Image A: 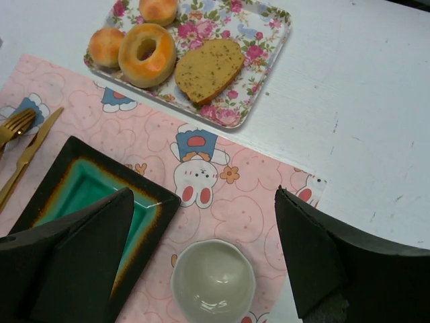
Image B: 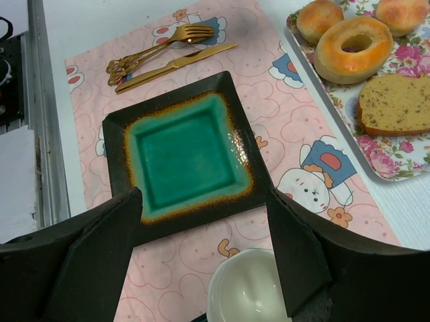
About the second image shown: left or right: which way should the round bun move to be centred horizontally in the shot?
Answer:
Left.
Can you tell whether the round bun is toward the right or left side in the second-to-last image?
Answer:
Left.
